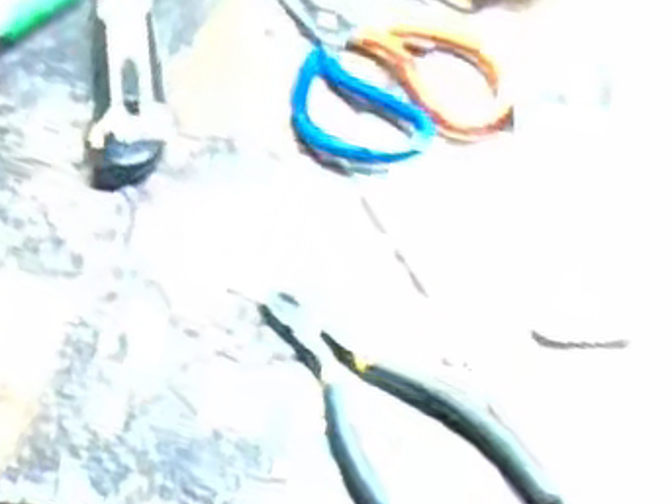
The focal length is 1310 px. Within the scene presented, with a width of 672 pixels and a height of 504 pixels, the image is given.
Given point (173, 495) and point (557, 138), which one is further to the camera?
point (557, 138)

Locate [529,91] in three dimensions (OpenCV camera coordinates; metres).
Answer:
(0.096, -0.081, 0.674)

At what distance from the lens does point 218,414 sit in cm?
55.5

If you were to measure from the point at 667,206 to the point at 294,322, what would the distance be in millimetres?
185

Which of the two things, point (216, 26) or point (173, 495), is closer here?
point (173, 495)

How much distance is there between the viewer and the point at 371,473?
0.53 m

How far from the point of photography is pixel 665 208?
0.63m

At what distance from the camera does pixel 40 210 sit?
636 mm

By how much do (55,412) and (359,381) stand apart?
0.13m

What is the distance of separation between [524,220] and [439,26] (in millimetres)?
147

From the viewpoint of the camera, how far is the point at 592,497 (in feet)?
1.75

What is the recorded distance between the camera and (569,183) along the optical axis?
640 millimetres

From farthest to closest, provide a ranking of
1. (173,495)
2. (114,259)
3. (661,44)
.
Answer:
(661,44) > (114,259) > (173,495)

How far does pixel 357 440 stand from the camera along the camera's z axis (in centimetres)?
53.8

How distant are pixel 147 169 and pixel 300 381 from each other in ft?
0.49

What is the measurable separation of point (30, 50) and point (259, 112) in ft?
0.45

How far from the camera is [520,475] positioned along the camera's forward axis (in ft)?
1.75

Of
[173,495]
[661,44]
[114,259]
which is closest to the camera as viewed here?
[173,495]

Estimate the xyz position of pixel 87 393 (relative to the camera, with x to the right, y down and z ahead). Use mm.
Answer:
(-107, 61, 561)

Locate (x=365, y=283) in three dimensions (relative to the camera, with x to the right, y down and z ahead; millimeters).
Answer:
(13, 14, 598)

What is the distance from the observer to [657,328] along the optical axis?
59.5cm

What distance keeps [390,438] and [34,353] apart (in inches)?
6.33
